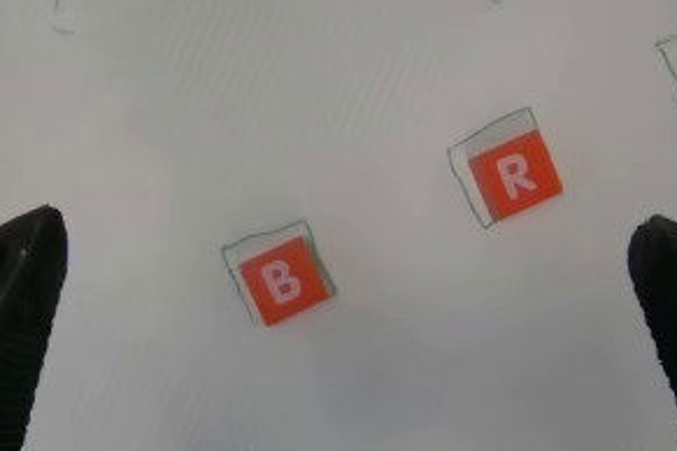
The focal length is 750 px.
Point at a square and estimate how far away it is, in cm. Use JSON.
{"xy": [275, 263], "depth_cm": 31.8}
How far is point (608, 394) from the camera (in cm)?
33.9
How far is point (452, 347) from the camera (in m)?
0.34
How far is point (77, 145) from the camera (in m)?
0.33
